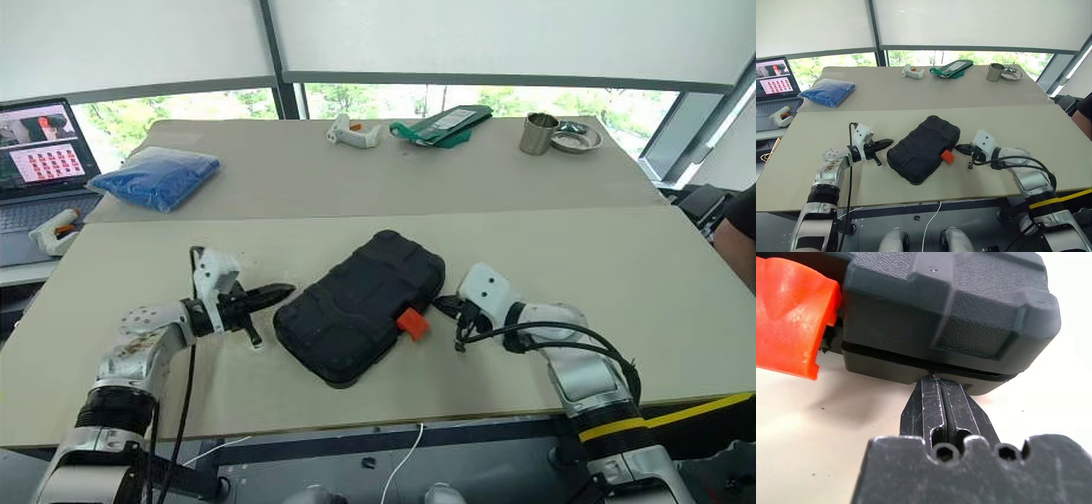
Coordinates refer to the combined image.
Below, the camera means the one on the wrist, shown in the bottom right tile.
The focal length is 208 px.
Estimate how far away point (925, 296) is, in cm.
6.7
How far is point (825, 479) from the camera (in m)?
0.092
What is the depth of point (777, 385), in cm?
10.4
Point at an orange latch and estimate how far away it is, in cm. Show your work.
Pixel: (792, 325)
Opposite edges: (799, 263), (799, 376)
Size in the image = 376 - 263 = 113 px
Actual size ≈ 3.5 cm
Distance from the camera = focal length · actual size / size in the image = 208 · 3.5 / 113 = 6.4 cm
